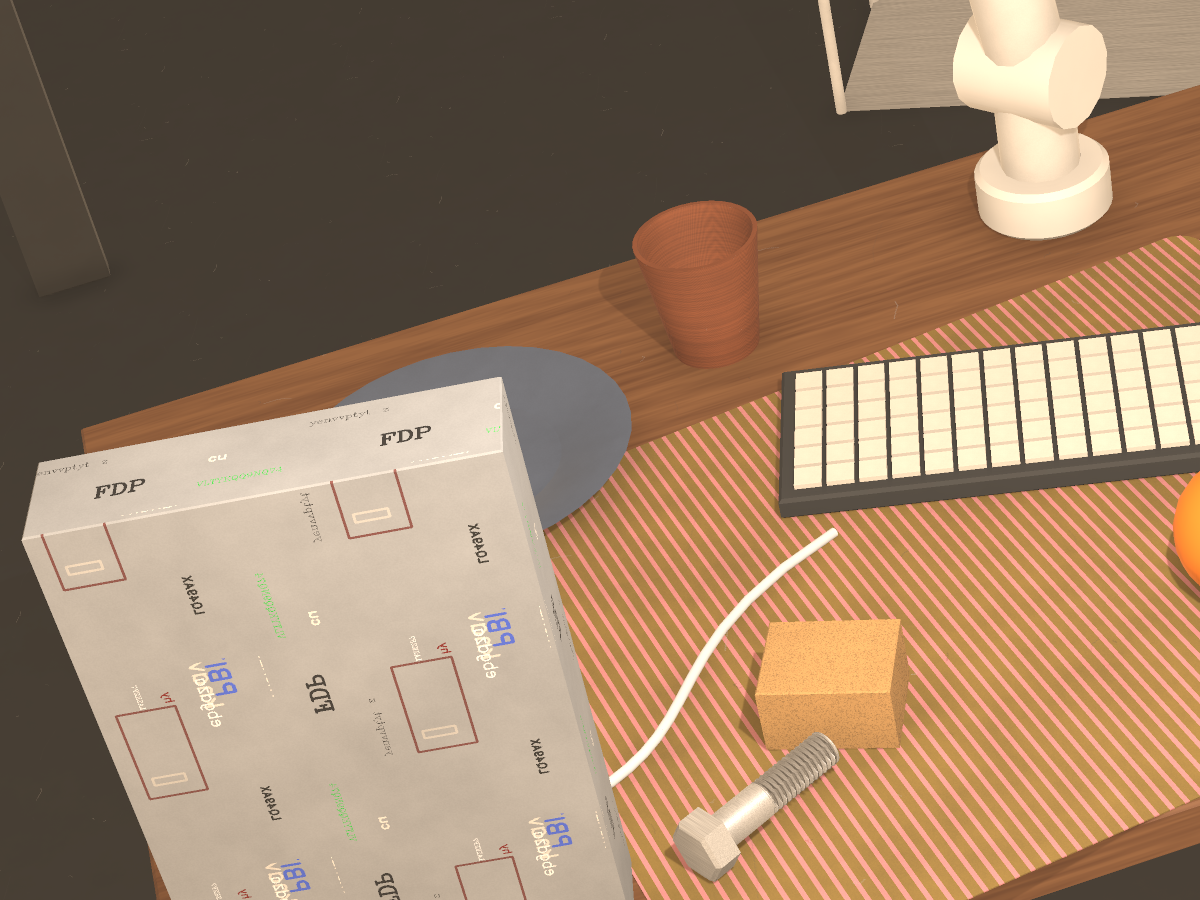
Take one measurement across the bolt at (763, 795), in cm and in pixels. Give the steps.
Physical span ≈ 9.8 cm
Opposite edges: (685, 861), (830, 740)
Span in pixels = sqrt((830 - 685)^2 + (861 - 740)^2) = 189 px
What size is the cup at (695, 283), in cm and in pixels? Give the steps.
Physical span ≈ 10.5 cm
Opposite edges: (694, 202), (697, 367)
Span in pixels = sqrt((697 - 694)^2 + (367 - 202)^2) = 165 px
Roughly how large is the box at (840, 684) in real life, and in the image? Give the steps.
Physical span ≈ 8.0 cm
Opposite edges: (757, 686), (908, 683)
Span in pixels = sqrt((908 - 757)^2 + (686 - 683)^2) = 151 px
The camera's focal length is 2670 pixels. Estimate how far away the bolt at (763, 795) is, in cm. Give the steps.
Depth = focal length * physical span / span in pixels = 2670 * 9.8 / 189 = 138.4 cm
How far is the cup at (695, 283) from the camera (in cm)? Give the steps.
Depth = focal length * physical span / span in pixels = 2670 * 10.5 / 165 = 169.9 cm
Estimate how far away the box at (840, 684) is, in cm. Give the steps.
Depth = focal length * physical span / span in pixels = 2670 * 8.0 / 151 = 141.5 cm
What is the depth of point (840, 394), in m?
1.607
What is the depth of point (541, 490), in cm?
161.1
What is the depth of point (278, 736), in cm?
121.9
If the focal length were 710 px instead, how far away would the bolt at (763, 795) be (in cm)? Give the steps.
Depth = focal length * physical span / span in pixels = 710 * 9.8 / 189 = 36.8 cm
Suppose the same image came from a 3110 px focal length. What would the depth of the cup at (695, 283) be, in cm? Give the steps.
Depth = focal length * physical span / span in pixels = 3110 * 10.5 / 165 = 197.9 cm
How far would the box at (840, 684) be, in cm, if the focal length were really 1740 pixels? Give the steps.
Depth = focal length * physical span / span in pixels = 1740 * 8.0 / 151 = 92.2 cm
